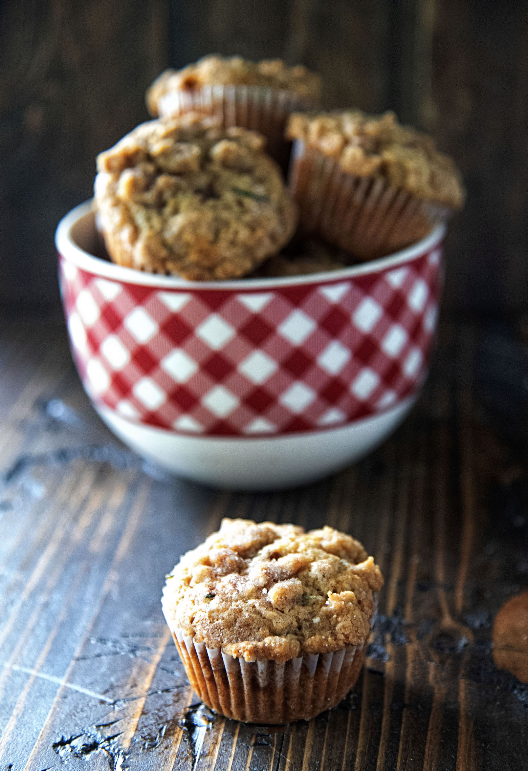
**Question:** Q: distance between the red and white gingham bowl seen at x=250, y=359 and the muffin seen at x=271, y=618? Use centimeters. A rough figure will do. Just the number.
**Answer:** 11

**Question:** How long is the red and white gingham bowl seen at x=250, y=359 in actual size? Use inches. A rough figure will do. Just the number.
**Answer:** 5

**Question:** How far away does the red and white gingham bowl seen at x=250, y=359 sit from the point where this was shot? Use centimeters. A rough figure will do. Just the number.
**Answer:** 45

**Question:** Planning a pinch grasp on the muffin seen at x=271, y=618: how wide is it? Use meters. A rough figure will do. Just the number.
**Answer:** 0.07

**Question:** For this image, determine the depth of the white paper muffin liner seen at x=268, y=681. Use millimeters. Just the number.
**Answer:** 375

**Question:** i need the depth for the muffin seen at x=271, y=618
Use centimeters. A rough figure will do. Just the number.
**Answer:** 37

